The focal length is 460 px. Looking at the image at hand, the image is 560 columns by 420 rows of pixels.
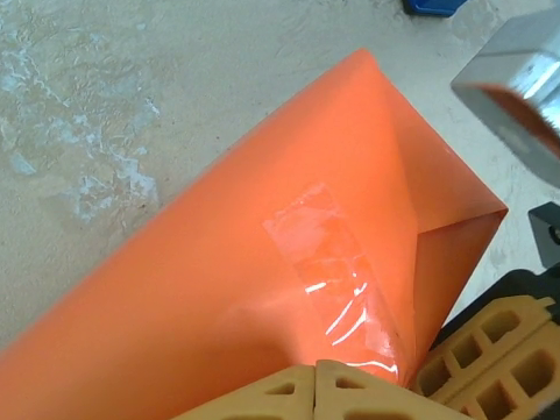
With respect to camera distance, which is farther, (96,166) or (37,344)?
(96,166)

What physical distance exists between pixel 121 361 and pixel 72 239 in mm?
157

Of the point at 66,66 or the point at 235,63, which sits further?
the point at 235,63

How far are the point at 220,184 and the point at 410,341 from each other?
61 millimetres

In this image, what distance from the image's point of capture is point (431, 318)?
0.119 metres

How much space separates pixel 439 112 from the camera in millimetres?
381

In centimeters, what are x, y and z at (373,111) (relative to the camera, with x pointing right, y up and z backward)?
(2.4, 2.6, -11.8)

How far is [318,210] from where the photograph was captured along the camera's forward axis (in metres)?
0.100

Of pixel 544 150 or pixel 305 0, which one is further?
pixel 305 0

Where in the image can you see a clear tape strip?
(331, 278)

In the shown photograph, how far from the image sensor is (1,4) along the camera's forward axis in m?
0.223

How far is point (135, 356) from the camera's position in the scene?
0.080 metres

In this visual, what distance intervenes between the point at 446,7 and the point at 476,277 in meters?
0.235

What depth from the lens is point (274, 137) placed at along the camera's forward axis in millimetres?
106

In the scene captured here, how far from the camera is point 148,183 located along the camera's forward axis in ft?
0.796

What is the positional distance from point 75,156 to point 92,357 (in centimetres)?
17.1

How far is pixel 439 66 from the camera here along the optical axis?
392 millimetres

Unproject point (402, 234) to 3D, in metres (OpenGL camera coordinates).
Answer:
(0.031, -0.006, -0.112)
